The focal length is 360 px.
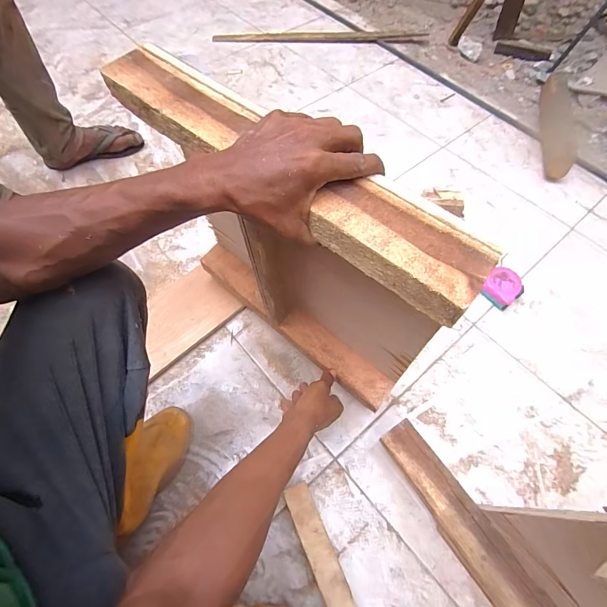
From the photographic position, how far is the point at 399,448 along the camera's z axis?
0.56 metres

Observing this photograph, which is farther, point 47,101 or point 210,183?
point 47,101

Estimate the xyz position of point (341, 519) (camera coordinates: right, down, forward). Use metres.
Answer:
(0.062, 0.351, 0.582)

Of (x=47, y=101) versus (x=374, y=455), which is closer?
(x=374, y=455)

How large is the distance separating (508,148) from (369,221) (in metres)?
0.99

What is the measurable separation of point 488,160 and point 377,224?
3.044ft

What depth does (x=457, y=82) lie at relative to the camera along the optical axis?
1.20 metres

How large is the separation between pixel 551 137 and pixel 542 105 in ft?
0.55

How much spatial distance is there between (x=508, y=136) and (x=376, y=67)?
52.6cm

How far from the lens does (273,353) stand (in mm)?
724

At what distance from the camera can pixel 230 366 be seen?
0.71 meters

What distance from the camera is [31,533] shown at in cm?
32.3

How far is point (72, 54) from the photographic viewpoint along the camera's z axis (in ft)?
4.28

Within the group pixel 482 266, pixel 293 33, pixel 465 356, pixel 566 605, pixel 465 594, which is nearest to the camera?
pixel 482 266

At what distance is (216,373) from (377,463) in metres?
0.34

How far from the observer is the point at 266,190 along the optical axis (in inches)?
10.93

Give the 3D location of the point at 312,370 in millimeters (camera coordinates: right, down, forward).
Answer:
(18, 130, 698)

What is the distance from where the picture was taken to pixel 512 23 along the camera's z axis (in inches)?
55.86

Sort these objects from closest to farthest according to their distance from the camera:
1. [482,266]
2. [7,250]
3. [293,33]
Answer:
[482,266] → [7,250] → [293,33]

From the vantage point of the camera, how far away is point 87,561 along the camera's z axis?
0.32 m

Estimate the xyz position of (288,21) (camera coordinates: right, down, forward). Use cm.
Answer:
(-5.8, -111.9, 142.0)

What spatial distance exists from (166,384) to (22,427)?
1.127 ft

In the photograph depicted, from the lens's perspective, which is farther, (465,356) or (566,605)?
(465,356)
